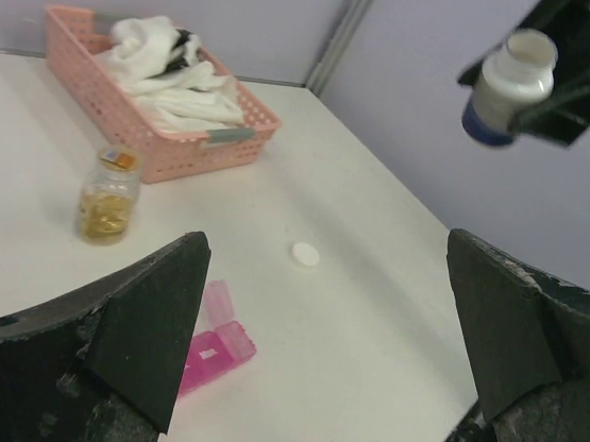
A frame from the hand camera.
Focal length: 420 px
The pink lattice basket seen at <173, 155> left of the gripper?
Yes.
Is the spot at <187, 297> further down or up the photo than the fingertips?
Down.
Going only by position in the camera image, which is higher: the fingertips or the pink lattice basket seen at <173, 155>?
The pink lattice basket seen at <173, 155>.
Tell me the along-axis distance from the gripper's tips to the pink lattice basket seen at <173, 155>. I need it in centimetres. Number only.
26.5
